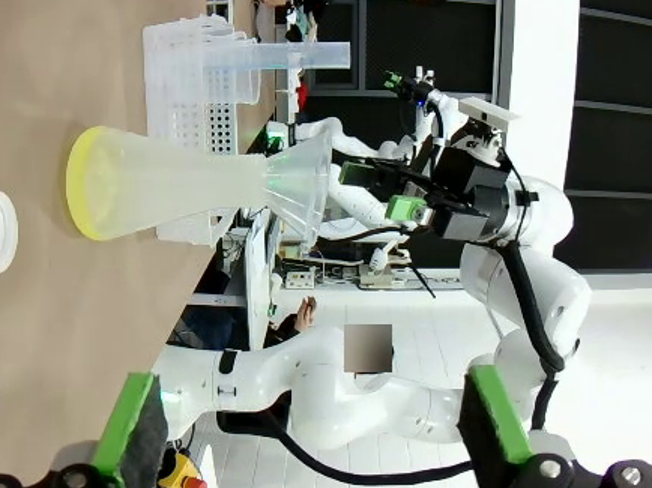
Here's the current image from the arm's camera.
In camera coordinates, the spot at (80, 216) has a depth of 0.43 meters.
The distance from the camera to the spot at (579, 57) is 4.13 meters.
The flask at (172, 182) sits 0.43 meters from the camera.
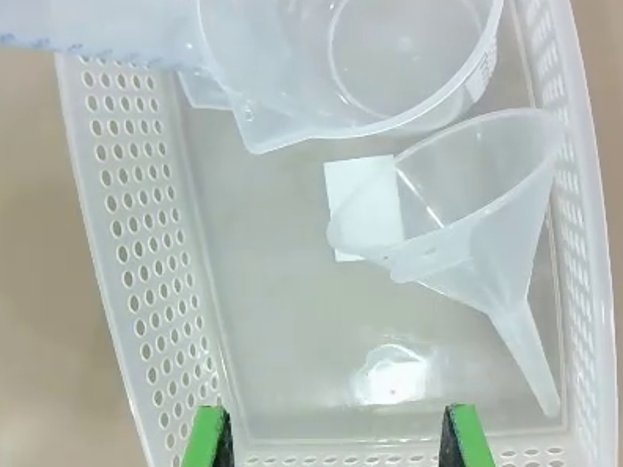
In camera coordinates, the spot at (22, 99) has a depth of 0.35 meters.
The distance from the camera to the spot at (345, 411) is 0.31 meters.
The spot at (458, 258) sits 0.28 meters from the camera.
